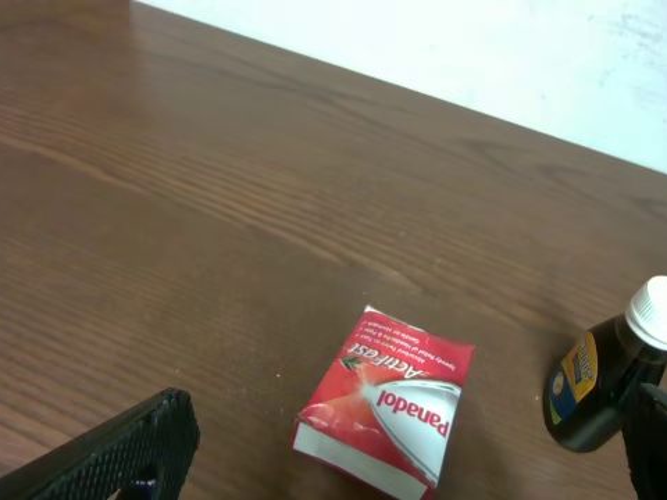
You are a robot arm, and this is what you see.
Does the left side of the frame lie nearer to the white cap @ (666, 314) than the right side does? no
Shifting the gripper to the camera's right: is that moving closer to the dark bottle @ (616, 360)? yes
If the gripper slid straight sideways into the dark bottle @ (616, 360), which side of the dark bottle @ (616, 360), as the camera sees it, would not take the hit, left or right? right
